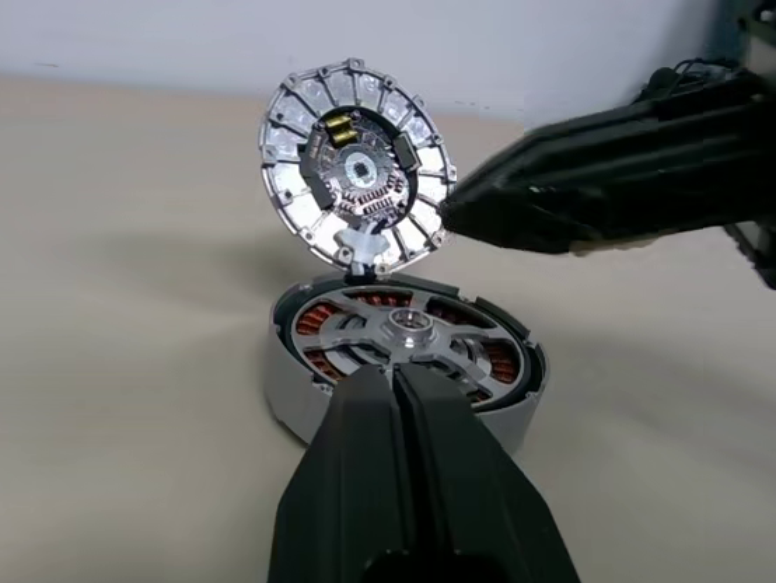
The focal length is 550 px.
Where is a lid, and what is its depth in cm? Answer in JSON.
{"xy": [359, 171], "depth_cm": 22.6}
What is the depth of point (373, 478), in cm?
6.6
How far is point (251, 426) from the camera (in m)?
0.187
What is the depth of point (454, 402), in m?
0.078
